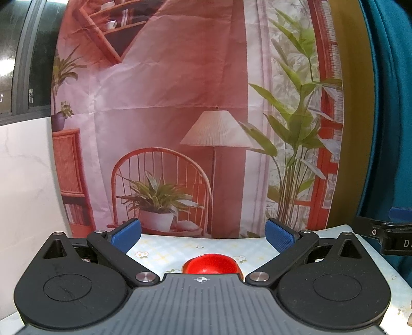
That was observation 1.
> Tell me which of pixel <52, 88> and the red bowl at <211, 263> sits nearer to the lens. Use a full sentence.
Between pixel <52, 88> and the red bowl at <211, 263>, the one closer to the camera is the red bowl at <211, 263>.
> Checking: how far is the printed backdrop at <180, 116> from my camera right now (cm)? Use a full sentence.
The scene depth at the printed backdrop at <180, 116> is 63.8 centimetres.
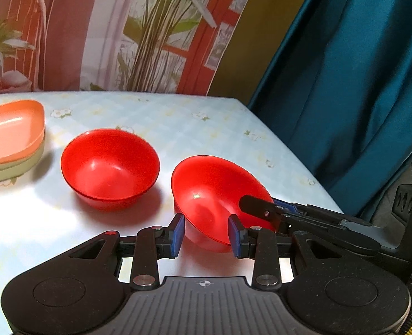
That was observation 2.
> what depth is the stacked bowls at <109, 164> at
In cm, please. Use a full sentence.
The camera is separated from the stacked bowls at <109, 164> by 24.9 centimetres.
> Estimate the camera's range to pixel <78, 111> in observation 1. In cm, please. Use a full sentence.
The camera sees pixel <78, 111> in observation 1 at a depth of 66.4 centimetres.
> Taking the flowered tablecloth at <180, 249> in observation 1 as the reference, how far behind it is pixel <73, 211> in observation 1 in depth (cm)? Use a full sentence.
From the viewpoint, pixel <73, 211> in observation 1 is farther than the flowered tablecloth at <180, 249> in observation 1 by approximately 18.3 centimetres.
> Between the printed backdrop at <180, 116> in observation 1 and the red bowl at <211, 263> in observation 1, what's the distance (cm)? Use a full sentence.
The printed backdrop at <180, 116> in observation 1 and the red bowl at <211, 263> in observation 1 are 47.0 centimetres apart.
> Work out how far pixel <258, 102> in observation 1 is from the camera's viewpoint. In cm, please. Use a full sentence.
Measured from the camera, pixel <258, 102> in observation 1 is 60.0 centimetres away.
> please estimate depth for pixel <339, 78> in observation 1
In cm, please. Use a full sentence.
Pixel <339, 78> in observation 1 is at a depth of 53.4 centimetres.
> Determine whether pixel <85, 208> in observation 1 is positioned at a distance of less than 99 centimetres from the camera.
Yep.
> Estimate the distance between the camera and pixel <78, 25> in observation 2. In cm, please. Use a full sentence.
Looking through the camera, pixel <78, 25> in observation 2 is about 34.0 centimetres away.
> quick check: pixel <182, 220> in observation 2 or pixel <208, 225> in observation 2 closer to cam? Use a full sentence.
Comparing pixel <182, 220> in observation 2 with pixel <208, 225> in observation 2, the nearer to the camera is pixel <182, 220> in observation 2.
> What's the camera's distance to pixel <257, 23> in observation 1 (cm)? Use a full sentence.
The depth of pixel <257, 23> in observation 1 is 52.2 centimetres.
